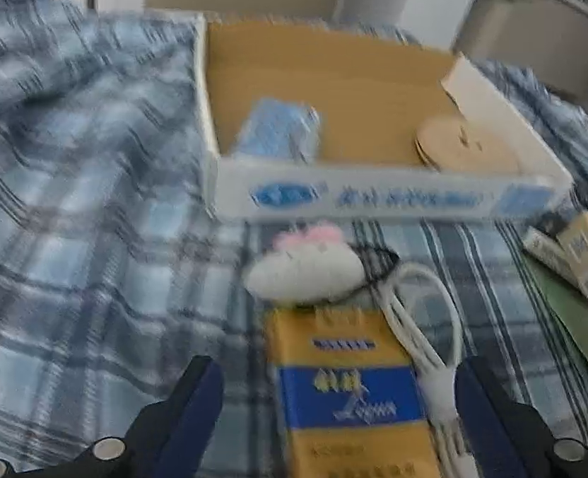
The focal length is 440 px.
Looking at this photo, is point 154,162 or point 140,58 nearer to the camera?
point 154,162

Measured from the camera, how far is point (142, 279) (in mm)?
184

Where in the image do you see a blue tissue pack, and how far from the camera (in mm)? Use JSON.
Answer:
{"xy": [280, 130], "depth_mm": 230}

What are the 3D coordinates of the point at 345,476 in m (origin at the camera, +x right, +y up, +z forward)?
(0.015, -0.077, 0.125)

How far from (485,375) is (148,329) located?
12.9cm

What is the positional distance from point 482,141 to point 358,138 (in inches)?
3.88

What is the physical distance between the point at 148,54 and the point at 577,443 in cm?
36.2

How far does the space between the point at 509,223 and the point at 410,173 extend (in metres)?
0.107

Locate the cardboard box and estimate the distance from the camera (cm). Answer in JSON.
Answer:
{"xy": [375, 190], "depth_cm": 21.8}

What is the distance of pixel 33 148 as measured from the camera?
0.231 m

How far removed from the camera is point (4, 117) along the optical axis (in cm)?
21.8

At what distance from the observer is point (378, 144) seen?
0.293 m

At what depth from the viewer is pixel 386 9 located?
1.300 m

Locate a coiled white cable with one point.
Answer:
(432, 331)

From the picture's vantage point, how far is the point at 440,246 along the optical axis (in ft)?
0.782

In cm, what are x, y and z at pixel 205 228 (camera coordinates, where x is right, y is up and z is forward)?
(-4.3, 0.5, 20.9)

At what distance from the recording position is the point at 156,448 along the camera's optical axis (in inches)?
2.93

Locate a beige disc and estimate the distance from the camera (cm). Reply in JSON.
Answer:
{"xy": [463, 141], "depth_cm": 30.0}

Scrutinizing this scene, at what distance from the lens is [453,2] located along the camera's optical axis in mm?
1197

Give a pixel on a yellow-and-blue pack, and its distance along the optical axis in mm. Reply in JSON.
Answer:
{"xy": [354, 402], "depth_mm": 147}

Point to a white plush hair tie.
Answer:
(304,264)

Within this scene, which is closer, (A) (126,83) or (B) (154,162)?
(B) (154,162)
